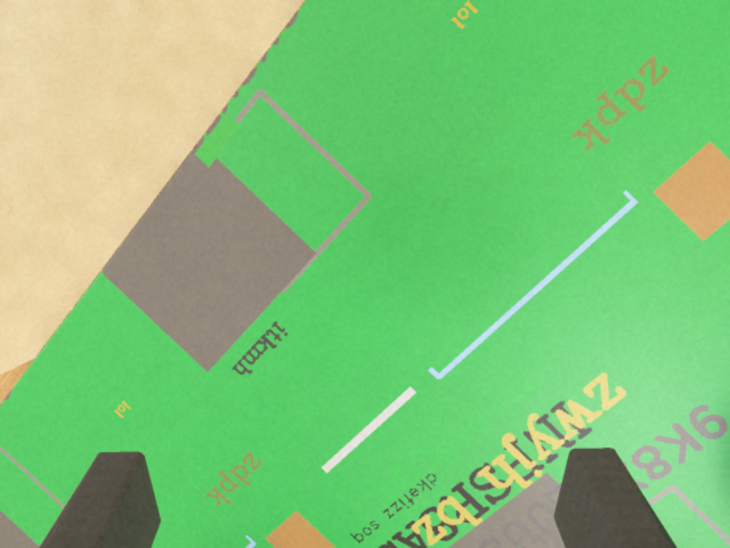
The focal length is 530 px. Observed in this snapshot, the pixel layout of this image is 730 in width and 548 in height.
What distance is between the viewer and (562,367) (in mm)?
185

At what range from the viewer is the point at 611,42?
0.160 metres

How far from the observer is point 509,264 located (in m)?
0.181

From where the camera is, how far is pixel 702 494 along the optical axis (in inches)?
7.33

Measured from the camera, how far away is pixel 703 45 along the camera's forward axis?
0.156m

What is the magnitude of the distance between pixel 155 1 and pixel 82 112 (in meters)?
0.182

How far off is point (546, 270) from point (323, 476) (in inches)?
4.63

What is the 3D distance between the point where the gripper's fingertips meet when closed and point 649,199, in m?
0.125

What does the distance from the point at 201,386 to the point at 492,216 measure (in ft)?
0.428

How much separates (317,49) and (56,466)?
0.685 feet

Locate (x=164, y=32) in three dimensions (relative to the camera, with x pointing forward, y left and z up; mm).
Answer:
(748, 280, 337)

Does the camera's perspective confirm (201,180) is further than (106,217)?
No

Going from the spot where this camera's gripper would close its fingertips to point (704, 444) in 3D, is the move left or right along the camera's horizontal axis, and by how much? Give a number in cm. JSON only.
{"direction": "right", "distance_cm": 11.7}

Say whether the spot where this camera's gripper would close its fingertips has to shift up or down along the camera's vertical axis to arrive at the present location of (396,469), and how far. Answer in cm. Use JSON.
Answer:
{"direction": "down", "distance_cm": 2.8}

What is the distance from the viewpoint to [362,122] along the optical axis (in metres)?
0.179

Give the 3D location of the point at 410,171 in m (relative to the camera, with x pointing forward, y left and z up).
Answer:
(0.180, -0.015, 0.034)

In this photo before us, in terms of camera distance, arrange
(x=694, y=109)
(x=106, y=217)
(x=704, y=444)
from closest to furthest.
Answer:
(x=694, y=109) < (x=704, y=444) < (x=106, y=217)

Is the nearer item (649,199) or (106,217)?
(649,199)

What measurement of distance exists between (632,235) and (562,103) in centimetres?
4.8

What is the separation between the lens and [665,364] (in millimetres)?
179

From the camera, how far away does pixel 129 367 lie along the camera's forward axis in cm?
21.8

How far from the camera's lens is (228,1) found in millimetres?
816

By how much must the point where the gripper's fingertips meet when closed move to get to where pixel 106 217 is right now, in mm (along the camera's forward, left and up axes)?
(927, 504, 158)

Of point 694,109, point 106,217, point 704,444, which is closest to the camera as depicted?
point 694,109

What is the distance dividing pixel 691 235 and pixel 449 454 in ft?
0.366

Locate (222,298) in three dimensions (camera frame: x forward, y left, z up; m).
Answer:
(0.203, 0.054, -0.009)

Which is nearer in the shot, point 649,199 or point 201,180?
point 649,199
